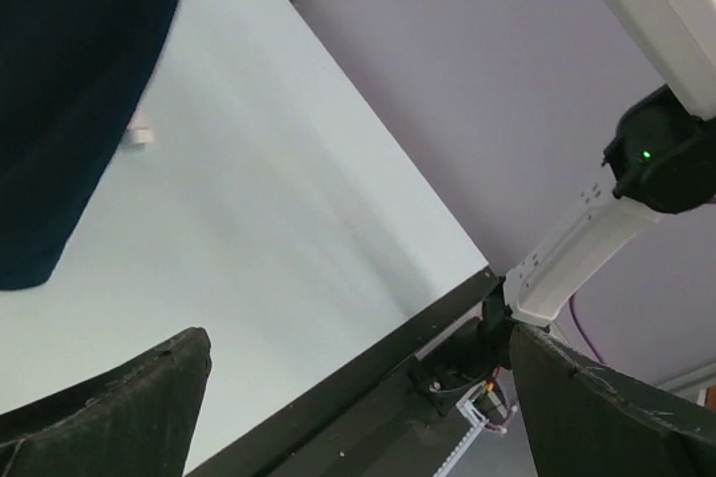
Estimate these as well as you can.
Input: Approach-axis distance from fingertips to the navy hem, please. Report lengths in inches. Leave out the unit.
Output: 7.9
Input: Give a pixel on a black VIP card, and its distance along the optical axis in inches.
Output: No black VIP card in this image.
